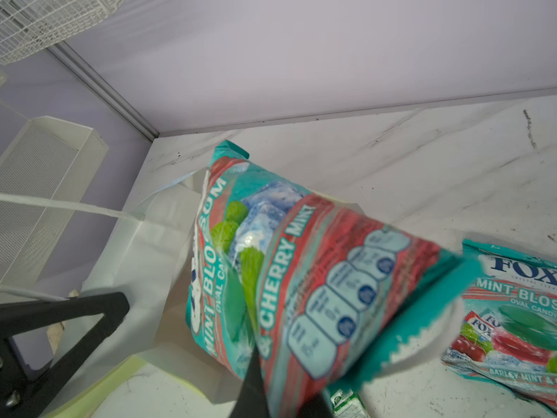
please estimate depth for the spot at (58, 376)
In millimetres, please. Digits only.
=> 139
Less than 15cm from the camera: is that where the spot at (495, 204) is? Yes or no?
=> no
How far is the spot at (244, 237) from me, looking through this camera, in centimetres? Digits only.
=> 9.2
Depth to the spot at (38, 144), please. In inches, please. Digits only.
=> 18.2
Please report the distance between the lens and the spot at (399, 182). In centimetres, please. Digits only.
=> 39.3
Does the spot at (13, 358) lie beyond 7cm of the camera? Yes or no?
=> yes
